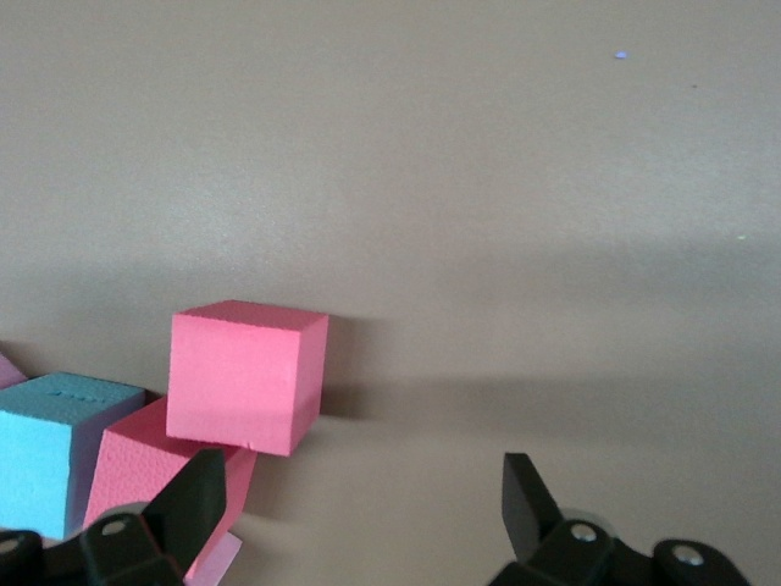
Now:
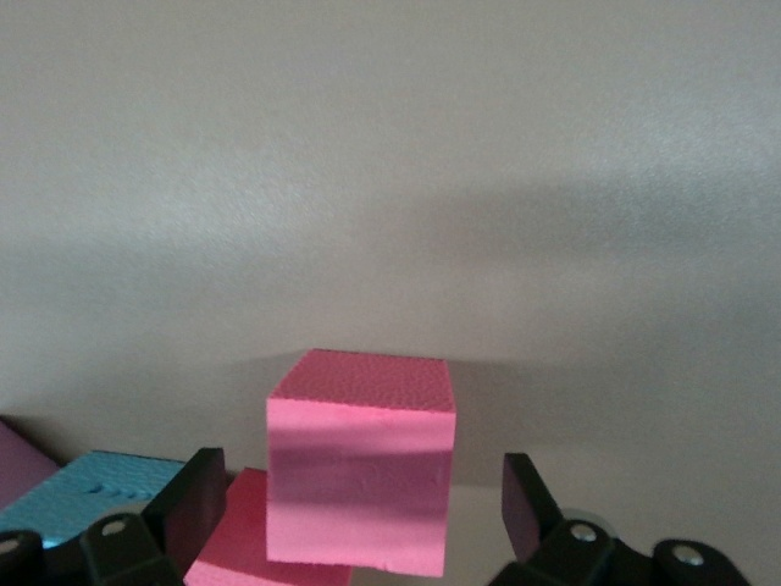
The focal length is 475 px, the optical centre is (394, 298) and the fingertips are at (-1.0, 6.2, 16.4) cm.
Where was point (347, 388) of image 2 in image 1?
[236, 316]
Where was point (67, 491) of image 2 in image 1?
[33, 391]
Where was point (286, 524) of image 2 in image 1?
[180, 408]
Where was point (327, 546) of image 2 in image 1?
[208, 427]
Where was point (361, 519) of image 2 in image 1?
[233, 407]
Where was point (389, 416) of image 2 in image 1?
[255, 331]
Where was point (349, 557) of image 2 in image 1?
[223, 436]
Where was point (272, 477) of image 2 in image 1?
[173, 372]
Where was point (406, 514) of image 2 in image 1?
[265, 405]
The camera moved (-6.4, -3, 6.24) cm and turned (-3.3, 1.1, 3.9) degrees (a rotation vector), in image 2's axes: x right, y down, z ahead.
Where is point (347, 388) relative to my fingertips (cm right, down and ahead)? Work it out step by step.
Same point in image 1: (236, 316)
Lens distortion: small
Without the rotation = (236, 316) rotated by (3.3, -1.1, -3.9) degrees = (227, 300)
Shift in x = 227 − 347 = -120 px
Pixels from centre = 227 − 394 = -167 px
Depth = (focal length × move right − pixels from centre × move ahead) ÷ shift = (475 × (-6.4) − (-167) × 6.24) ÷ (-120) = (-3040 − (-1042.08)) ÷ (-120) = -1997.92 ÷ (-120) = 16.6 cm
Right of the camera = (x − centre x) × depth ÷ focal length = (347 − 394) × 16.6 ÷ 475 = -1.6 cm
Down from the camera = (y − centre y) × depth ÷ focal length = (388 − 298) × 16.6 ÷ 475 = 3.1 cm
From the fingertips = (right, down, depth) − fingertips = (-1.6, 3.1, 16.6) − (-1.0, 6.2, 16.4) = (-0.6, -3.1, 0.2) cm
Would the fingertips close on that exact spot? no
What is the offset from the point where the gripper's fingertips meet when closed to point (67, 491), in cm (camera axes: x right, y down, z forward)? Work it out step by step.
Same point in image 1: (33, 391)
Lens distortion: small
Without the rotation = (33, 391) rotated by (3.3, -1.1, -3.9) degrees = (29, 389)
Shift in y = 389 − 491 = -102 px
Pixels from centre = 389 − 298 = 91 px
Depth = (focal length × move down − pixels from centre × move ahead) ÷ shift = (475 × (-3) − 91 × 6.24) ÷ (-102) = (-1425 − 567.84) ÷ (-102) = -1992.84 ÷ (-102) = 19.5 cm
Right of the camera ≈ -13.6 cm
Down from the camera ≈ 8.0 cm
From the fingertips = (right, down, depth) − fingertips = (-13.6, 8.0, 19.5) − (-1.0, 6.2, 16.4) = (-12.6, 1.8, 3.1) cm
Would the fingertips close on that exact spot? no
